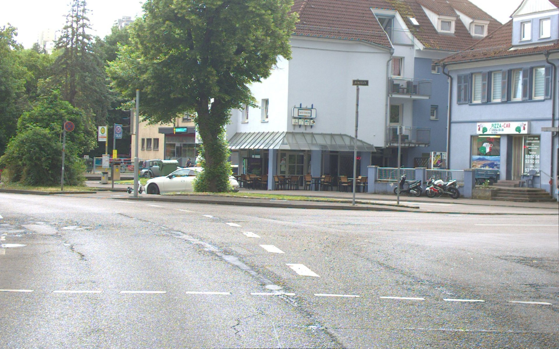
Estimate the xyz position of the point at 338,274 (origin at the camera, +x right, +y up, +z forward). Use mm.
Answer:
(803, -1365, 13193)

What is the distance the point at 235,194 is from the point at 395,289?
1000 inches

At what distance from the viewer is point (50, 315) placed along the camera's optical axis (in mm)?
9192

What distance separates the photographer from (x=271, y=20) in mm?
34180

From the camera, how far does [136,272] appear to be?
41.4 feet

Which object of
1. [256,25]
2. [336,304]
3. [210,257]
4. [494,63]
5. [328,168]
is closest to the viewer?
[336,304]

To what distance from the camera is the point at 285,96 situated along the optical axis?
5812 centimetres

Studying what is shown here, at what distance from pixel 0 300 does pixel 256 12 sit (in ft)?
85.0

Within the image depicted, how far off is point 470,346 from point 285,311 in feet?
7.28

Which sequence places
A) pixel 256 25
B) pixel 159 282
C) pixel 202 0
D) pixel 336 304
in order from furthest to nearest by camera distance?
pixel 256 25, pixel 202 0, pixel 159 282, pixel 336 304

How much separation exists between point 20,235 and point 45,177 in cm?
2604

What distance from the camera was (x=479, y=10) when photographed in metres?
64.9

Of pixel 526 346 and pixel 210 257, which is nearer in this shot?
pixel 526 346

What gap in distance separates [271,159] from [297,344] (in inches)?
2201

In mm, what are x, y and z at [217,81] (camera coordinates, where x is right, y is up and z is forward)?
(-2246, 3304, 37206)

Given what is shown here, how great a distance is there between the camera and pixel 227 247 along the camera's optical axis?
54.4ft

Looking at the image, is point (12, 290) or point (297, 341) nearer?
point (297, 341)

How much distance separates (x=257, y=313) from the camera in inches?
381

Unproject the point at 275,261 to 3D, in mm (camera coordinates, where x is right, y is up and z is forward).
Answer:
(-30, -1318, 14643)

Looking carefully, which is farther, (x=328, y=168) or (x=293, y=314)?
(x=328, y=168)

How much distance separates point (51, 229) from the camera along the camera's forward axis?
19821 mm

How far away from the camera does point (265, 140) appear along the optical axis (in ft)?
191

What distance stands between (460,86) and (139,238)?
3955 cm
